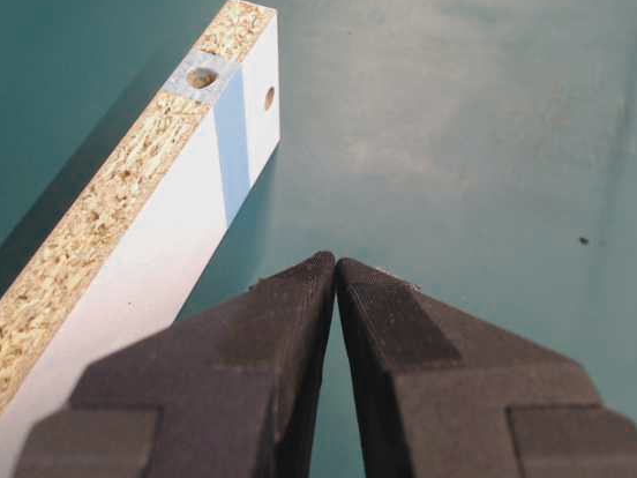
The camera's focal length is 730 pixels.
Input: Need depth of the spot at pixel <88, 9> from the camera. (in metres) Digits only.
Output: 0.286
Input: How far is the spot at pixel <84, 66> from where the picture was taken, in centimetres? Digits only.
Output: 26.7
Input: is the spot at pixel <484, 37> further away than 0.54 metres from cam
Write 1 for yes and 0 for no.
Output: 0
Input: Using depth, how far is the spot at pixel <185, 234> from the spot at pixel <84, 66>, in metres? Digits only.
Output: 0.108
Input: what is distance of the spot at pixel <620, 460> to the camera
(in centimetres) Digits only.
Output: 6.8
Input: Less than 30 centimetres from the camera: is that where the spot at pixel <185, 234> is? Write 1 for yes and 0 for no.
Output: 1
